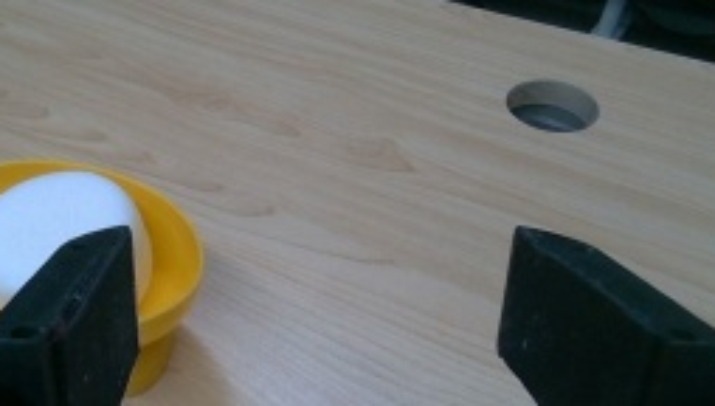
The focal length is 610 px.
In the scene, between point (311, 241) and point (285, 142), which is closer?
point (311, 241)

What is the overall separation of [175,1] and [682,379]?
452mm

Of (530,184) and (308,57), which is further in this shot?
(308,57)

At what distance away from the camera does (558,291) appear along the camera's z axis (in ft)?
0.308

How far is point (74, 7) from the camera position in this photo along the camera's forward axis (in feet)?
1.477

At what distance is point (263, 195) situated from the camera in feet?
1.021

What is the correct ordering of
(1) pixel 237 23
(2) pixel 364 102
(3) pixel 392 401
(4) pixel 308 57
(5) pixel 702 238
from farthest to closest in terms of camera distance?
1. (1) pixel 237 23
2. (4) pixel 308 57
3. (2) pixel 364 102
4. (5) pixel 702 238
5. (3) pixel 392 401

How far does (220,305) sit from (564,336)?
0.632 feet

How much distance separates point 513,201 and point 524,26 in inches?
6.74

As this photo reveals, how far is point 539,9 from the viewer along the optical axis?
5.937 ft

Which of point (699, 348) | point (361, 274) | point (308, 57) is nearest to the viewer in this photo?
point (699, 348)

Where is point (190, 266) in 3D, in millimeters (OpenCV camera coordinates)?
(-61, 23, 217)

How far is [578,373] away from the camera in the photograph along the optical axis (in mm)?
89

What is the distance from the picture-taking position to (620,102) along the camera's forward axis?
37.6 centimetres

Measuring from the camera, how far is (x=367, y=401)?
0.233m

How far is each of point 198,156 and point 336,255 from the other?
0.103 m

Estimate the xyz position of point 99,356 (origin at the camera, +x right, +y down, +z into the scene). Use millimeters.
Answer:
(-36, 21, 79)

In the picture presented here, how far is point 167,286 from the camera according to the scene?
0.218 m

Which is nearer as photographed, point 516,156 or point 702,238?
point 702,238

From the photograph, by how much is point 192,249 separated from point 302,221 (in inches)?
3.40

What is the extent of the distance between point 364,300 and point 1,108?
0.867 ft

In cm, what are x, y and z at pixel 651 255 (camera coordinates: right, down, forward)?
(13.0, 2.4, 29.4)

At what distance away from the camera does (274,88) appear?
1.239 feet
